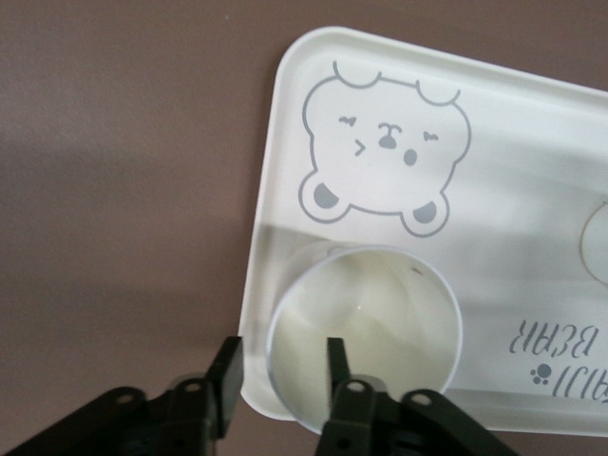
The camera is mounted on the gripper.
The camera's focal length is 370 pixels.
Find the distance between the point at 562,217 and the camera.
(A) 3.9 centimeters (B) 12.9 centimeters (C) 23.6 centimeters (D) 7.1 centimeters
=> C
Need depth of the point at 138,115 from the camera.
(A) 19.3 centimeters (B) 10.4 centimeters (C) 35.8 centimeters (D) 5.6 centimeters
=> A
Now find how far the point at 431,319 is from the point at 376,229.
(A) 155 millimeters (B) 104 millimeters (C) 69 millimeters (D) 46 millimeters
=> C
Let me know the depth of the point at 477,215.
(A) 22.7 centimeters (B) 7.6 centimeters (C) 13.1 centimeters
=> A
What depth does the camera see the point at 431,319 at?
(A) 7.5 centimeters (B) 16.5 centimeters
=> B
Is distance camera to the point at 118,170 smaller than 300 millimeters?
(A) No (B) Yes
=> B
